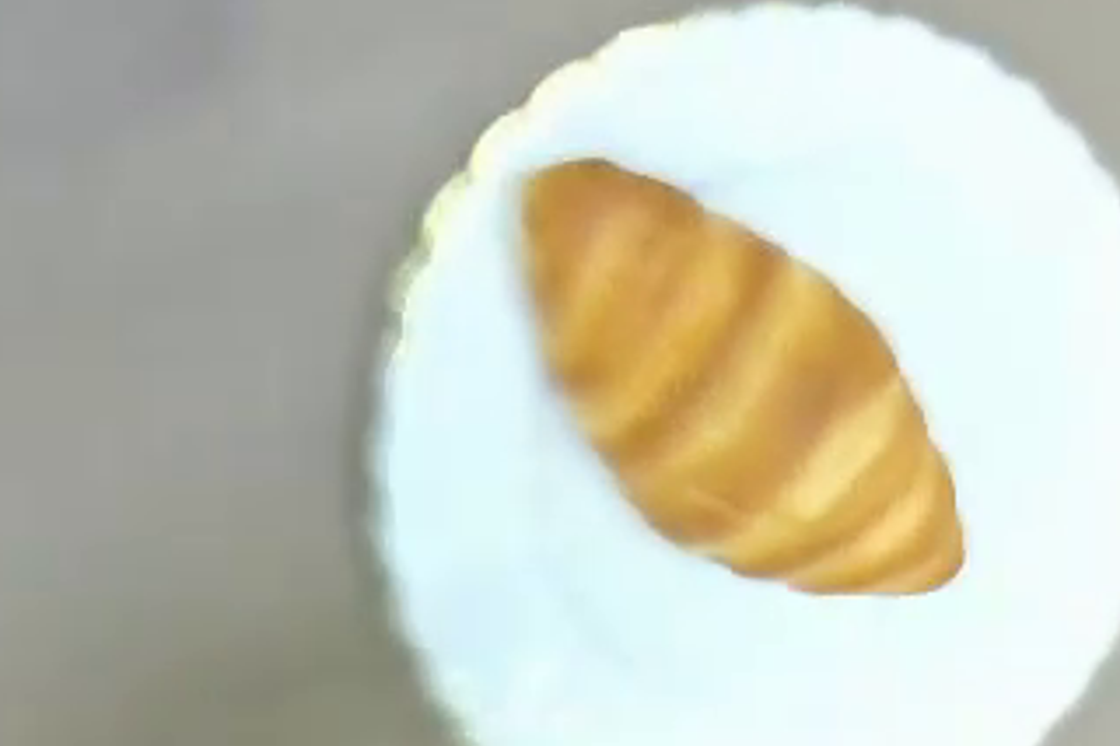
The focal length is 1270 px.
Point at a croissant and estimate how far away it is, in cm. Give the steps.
Pixel: (743, 401)
Endpoints: (606, 465), (853, 305)
Apparent size = sqrt((853 - 606)**2 + (465 - 305)**2) = 294 px
True size ~ 6.6 cm
Distance = focal length * true size / apparent size = 1270 * 6.6 / 294 = 28.5 cm
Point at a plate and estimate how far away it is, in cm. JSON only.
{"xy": [705, 723], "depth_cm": 31.9}
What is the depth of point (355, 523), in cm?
30.0
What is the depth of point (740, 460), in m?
0.270
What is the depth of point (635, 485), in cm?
28.4
